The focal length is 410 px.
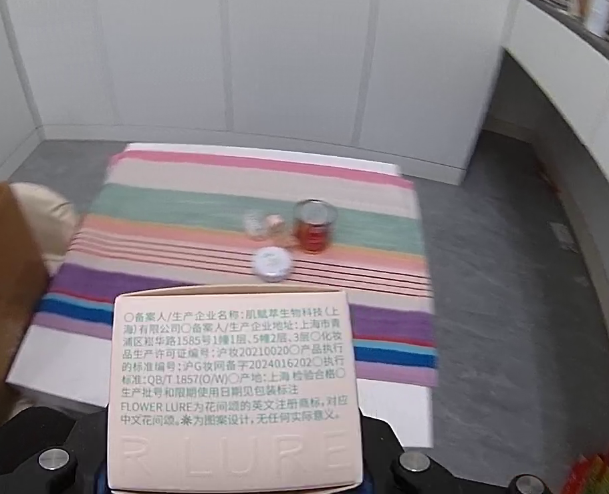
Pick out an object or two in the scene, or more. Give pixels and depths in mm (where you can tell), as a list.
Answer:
- low table (402, 422)
- striped cloth (228, 189): 706 mm
- pale pink carton (234, 389): 76 mm

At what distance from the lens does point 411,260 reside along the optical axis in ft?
2.10

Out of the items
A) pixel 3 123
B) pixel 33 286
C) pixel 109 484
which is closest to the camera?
pixel 109 484

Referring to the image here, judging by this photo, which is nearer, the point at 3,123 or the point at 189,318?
the point at 189,318

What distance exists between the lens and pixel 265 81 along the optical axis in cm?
134.5

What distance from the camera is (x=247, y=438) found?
0.236 feet

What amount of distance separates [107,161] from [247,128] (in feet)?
1.86

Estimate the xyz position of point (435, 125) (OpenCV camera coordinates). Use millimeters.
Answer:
(481, -436, 1393)

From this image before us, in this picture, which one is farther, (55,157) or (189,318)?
(55,157)

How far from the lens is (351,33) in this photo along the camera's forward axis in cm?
119.0

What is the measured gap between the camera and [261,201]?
2.270 feet

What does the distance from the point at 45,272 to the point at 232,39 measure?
1.03 m

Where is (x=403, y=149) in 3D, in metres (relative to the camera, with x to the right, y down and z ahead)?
(0.376, -0.361, 1.487)

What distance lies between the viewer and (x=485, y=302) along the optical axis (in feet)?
3.88

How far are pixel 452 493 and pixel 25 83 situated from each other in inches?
74.73

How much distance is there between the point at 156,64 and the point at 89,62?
0.934 feet

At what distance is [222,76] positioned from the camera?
4.403 feet

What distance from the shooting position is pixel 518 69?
1680mm
